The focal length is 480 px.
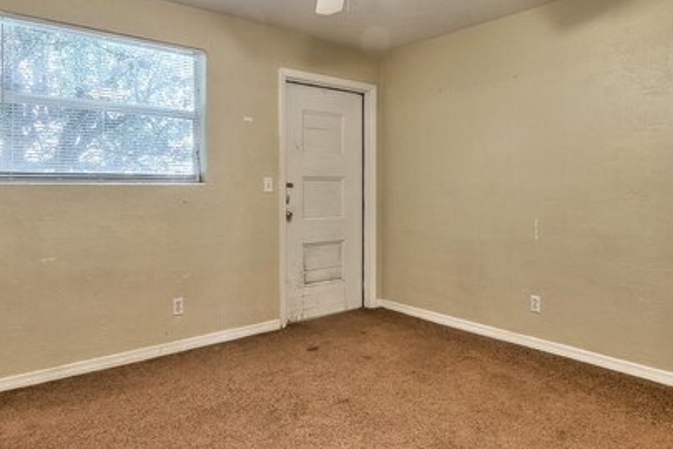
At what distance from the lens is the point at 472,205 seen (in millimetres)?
3658

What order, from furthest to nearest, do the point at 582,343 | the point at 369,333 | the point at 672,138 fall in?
the point at 369,333 → the point at 582,343 → the point at 672,138

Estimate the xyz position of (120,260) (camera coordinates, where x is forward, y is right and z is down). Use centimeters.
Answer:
(317, -135, 21)

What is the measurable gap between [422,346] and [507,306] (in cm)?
70

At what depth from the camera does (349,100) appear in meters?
4.23

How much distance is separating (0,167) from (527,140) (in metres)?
3.25

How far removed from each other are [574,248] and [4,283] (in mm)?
3392

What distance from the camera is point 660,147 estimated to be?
8.49ft

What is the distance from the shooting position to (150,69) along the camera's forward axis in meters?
3.23

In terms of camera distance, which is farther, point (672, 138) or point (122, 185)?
point (122, 185)

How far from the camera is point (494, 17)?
3.33 meters

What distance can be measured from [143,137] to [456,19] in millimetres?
2353

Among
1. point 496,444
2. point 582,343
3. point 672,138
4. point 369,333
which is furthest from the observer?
point 369,333

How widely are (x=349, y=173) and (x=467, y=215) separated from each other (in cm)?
115

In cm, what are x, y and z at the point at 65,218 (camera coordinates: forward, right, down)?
(297, -159, -5)

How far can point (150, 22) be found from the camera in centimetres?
315

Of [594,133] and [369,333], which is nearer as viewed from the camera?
[594,133]

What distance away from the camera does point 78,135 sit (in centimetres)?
299

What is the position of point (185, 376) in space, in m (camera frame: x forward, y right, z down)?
(2.99, -0.88, 0.89)

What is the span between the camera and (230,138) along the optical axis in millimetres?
3524

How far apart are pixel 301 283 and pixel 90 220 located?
167 centimetres

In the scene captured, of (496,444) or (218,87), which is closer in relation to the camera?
(496,444)

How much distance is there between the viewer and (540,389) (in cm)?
265
